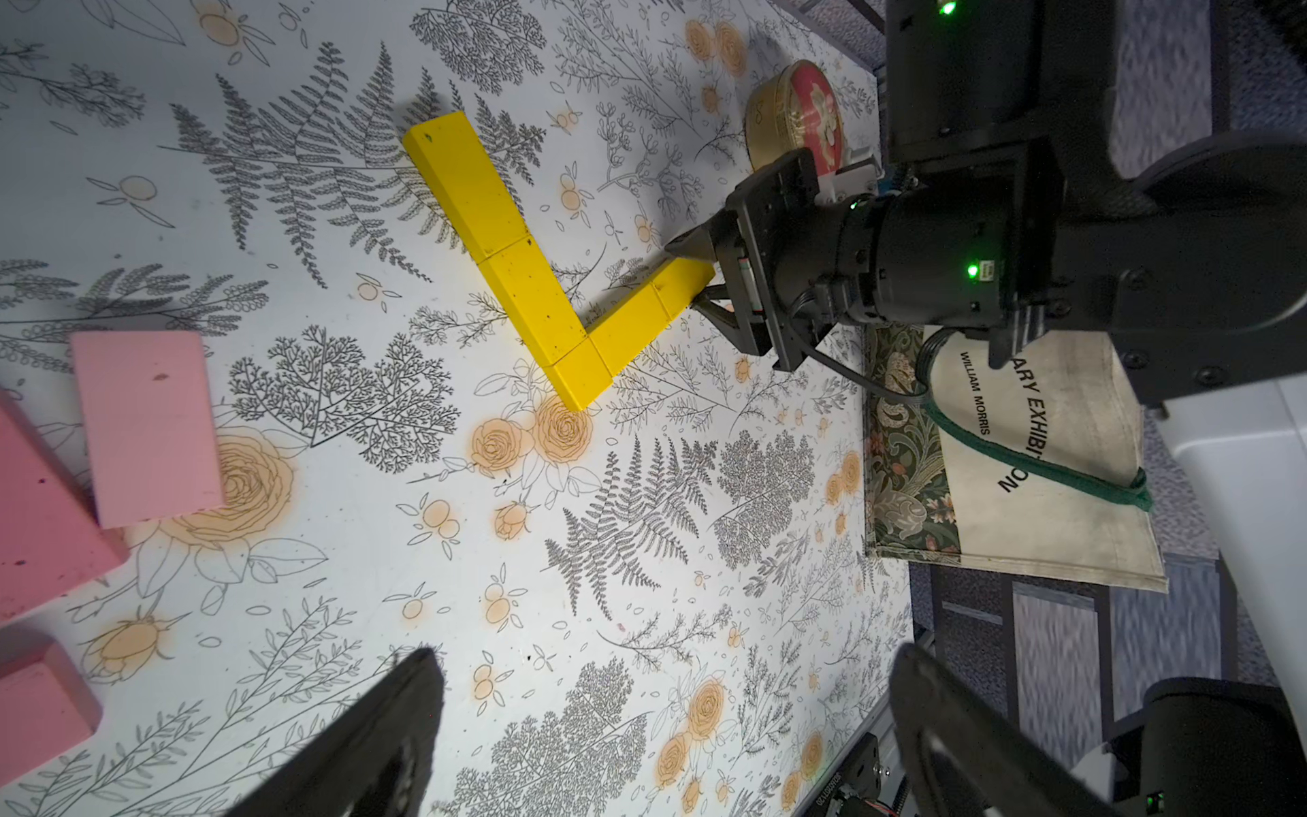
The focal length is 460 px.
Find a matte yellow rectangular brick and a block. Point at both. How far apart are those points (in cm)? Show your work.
Matte yellow rectangular brick: at (442, 143), depth ≈ 21.6 cm
Block: at (143, 381), depth ≈ 15.3 cm
Difference across the image ≈ 12.9 cm
Depth difference = 21.6 - 15.3 = 6.3 cm
Straight-line distance = √(difference across the image² + depth difference²) = √(12.9² + 6.3²) = 14.4 cm
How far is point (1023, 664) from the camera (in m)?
0.597
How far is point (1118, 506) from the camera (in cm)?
37.6
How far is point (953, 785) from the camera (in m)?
0.077
